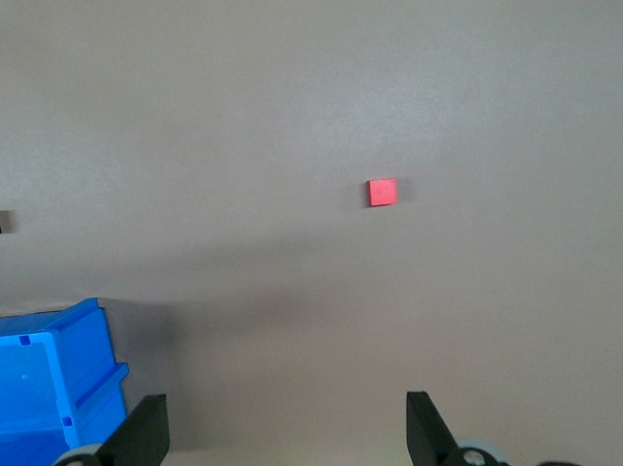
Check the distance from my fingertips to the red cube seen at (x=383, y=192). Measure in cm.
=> 44.0
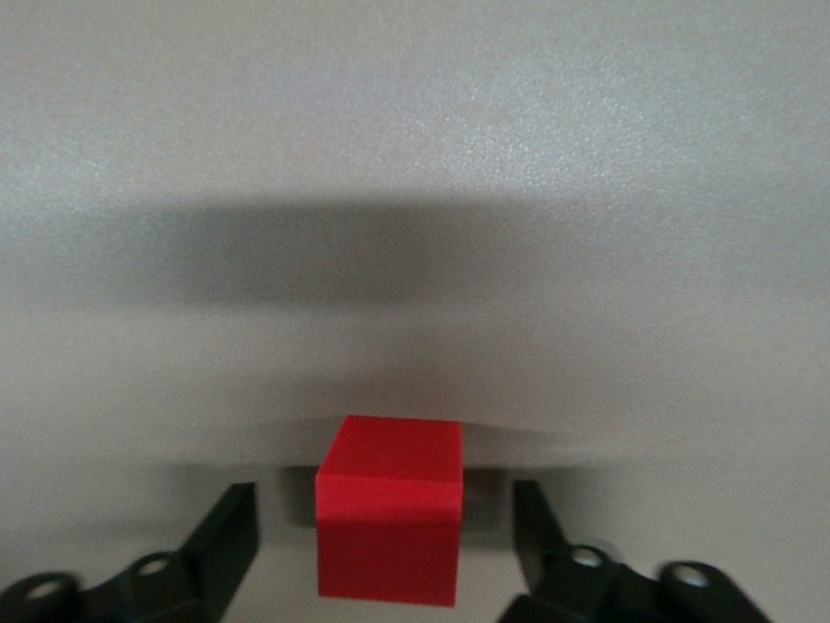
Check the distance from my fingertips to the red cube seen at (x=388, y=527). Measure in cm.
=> 4.6
